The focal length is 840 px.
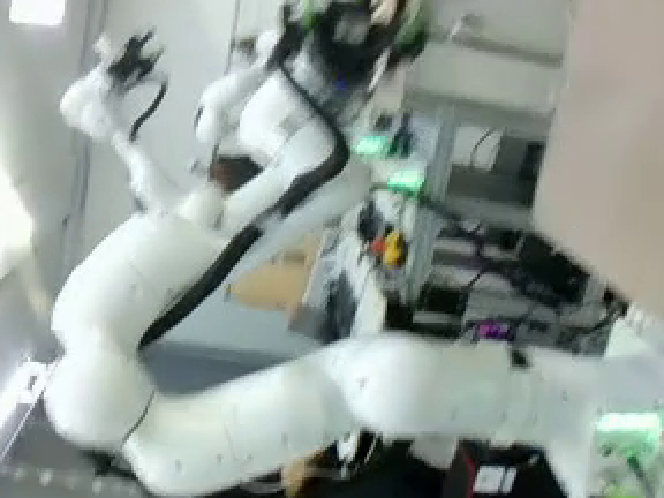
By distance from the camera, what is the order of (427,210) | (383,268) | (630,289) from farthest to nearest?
1. (383,268)
2. (427,210)
3. (630,289)

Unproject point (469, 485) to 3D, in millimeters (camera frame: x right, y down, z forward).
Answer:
(393, 670, 2278)

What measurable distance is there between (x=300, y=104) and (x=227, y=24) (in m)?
5.485

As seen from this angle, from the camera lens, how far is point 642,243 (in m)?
0.795

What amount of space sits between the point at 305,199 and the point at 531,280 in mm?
1612

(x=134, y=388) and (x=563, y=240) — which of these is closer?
(x=134, y=388)

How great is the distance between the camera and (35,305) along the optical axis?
4.974 meters

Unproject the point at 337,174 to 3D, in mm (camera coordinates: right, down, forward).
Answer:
(7, -91, 1001)

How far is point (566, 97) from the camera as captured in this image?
1.051m

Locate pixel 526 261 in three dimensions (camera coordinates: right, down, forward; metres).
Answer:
(0.611, 0.037, 2.558)

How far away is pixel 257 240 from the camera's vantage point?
1.047m

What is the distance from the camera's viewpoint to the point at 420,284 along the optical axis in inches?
93.24

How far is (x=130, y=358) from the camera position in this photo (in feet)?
3.063

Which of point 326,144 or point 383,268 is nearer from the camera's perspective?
point 326,144

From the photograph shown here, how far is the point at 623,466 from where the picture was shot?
0.914 m

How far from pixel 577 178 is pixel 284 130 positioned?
35.8 centimetres

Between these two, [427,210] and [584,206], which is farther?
[427,210]

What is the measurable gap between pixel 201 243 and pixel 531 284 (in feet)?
5.449

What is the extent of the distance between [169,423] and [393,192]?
5.434ft

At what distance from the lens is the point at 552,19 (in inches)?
136.98

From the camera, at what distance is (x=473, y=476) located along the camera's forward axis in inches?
88.02

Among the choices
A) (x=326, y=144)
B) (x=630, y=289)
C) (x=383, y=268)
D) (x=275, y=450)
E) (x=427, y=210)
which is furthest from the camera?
(x=383, y=268)

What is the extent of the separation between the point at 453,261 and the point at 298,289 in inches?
41.39
